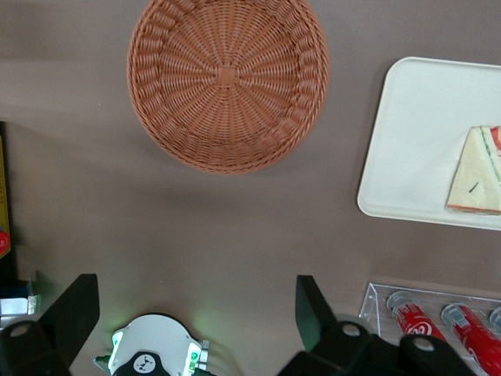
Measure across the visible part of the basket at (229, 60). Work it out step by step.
Real size ≈ 28.8 cm
Edge pixels: (127, 69), (328, 69)
Apparent size = 328 - 127 = 201 px
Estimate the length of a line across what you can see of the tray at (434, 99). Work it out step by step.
Real size ≈ 27.0 cm
Edge pixels: (428, 221), (445, 61)
Apparent size = √((445 - 428)² + (221 - 61)²) = 161 px
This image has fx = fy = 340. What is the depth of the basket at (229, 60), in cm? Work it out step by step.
Distance from the camera = focal length × real size / apparent size = 340 × 28.8 / 201 = 48.7 cm
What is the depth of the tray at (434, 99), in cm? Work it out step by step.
Distance from the camera = focal length × real size / apparent size = 340 × 27.0 / 161 = 57.0 cm
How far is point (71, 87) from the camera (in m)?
0.562
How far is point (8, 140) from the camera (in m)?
0.598
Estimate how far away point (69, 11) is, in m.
0.525
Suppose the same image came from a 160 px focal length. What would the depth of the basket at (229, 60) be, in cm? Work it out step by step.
Distance from the camera = focal length × real size / apparent size = 160 × 28.8 / 201 = 22.9 cm
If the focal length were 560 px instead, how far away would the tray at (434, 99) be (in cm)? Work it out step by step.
Distance from the camera = focal length × real size / apparent size = 560 × 27.0 / 161 = 93.9 cm
